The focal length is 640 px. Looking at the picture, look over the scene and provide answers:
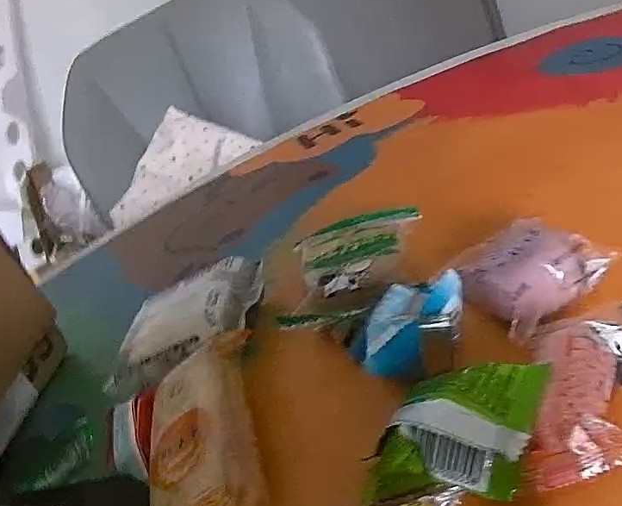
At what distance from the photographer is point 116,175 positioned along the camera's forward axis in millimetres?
1043

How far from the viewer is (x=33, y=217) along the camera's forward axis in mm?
1682

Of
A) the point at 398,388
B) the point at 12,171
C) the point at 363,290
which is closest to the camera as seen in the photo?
the point at 398,388

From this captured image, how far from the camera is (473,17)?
1938 mm

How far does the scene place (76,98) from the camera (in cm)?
104.3

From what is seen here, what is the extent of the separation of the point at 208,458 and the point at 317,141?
13.70 inches

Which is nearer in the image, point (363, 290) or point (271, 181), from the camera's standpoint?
point (363, 290)

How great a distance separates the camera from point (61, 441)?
0.304 metres

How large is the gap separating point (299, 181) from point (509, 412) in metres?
0.306

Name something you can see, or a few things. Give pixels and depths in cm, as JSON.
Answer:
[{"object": "pink packet", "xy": [573, 392], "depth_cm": 16.4}, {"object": "light green packet", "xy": [461, 436], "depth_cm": 16.3}]

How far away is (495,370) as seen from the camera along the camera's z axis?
6.87 inches

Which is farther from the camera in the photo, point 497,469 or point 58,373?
point 58,373

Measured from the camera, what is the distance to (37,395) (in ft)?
1.154

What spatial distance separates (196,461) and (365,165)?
267 mm

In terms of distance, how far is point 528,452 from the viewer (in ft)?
0.513

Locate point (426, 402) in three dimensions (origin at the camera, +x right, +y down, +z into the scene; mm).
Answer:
(32, 41, 174)

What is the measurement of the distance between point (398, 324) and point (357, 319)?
0.172ft

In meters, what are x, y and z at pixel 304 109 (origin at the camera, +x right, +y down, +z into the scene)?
(-0.016, -0.239, 1.055)
